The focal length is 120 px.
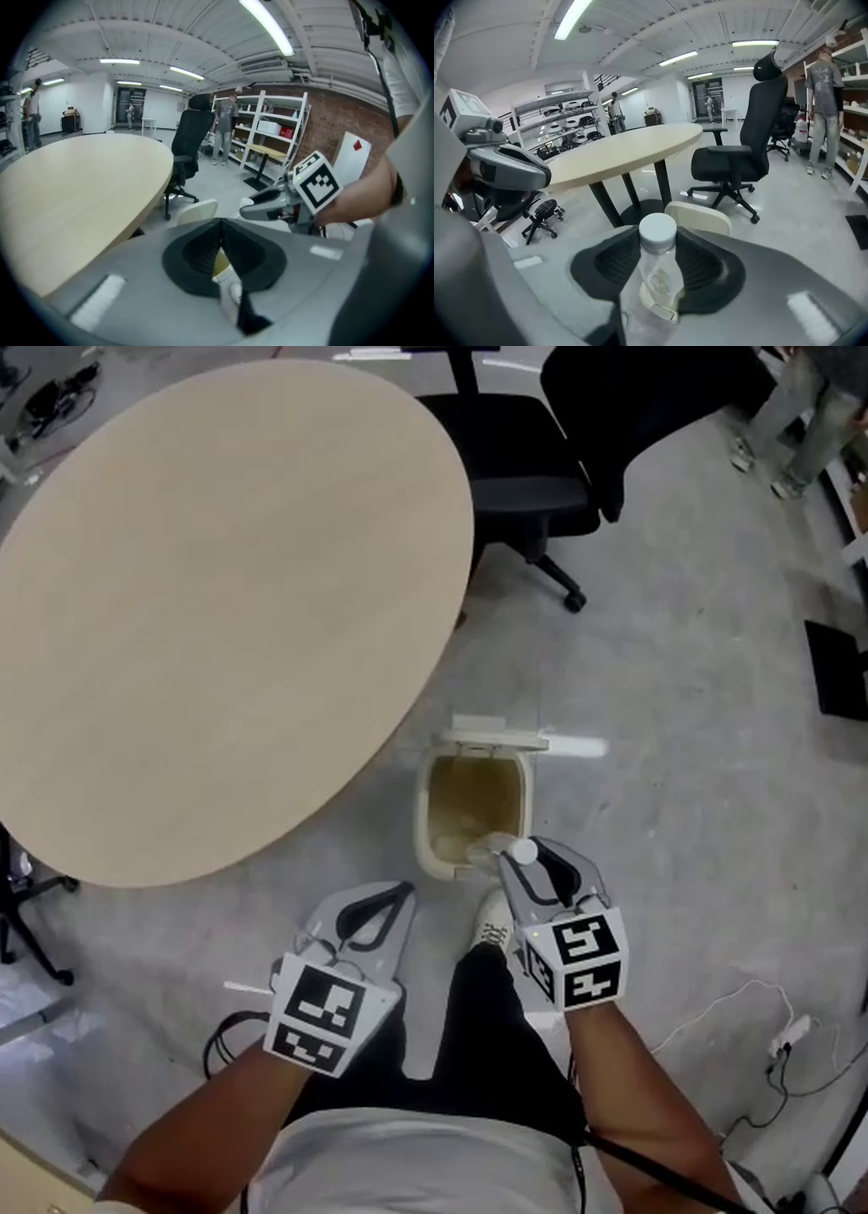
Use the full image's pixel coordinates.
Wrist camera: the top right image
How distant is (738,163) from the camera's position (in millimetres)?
504

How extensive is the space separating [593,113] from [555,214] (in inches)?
98.48

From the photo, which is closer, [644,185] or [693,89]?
[644,185]

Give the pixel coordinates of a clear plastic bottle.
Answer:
(659, 279)

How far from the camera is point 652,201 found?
1149 millimetres

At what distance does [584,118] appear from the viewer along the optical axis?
7.412 feet

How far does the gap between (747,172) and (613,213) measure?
814mm

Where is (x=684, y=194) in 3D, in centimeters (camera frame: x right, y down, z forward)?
(33.6, 21.7, 114.1)

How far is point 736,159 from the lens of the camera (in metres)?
0.496

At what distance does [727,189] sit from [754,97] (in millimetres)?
719

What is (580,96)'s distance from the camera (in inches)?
87.56

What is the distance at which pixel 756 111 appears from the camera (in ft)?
1.761

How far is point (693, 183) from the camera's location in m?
1.255

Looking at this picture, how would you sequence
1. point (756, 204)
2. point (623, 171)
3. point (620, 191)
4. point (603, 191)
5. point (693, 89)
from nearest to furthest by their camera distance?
point (623, 171)
point (603, 191)
point (756, 204)
point (620, 191)
point (693, 89)

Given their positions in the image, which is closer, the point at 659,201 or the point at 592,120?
the point at 659,201

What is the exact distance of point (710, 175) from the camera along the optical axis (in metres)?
0.628

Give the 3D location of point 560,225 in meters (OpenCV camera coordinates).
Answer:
(-1.052, 0.600, 1.111)

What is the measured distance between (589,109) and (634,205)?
2.516 meters
